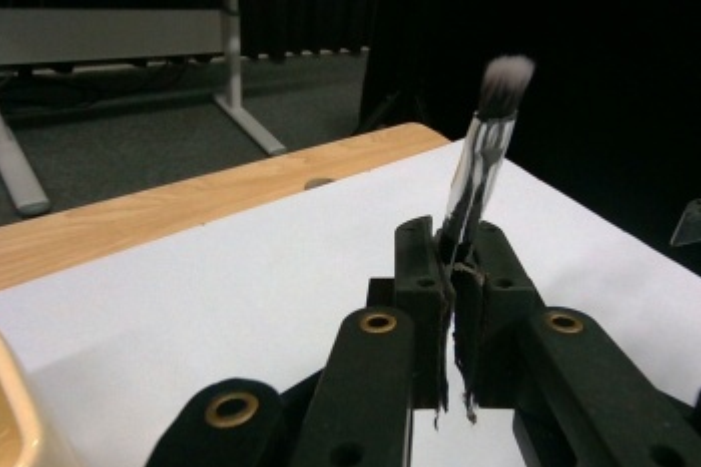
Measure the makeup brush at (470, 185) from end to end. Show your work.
Real size ≈ 4.1 cm
Opposite edges: (445, 263), (513, 58)
Size in pixels = √((513 - 445)² + (263 - 58)²) = 216 px
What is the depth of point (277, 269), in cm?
36.5
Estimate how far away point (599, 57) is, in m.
1.025
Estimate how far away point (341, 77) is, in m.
2.323
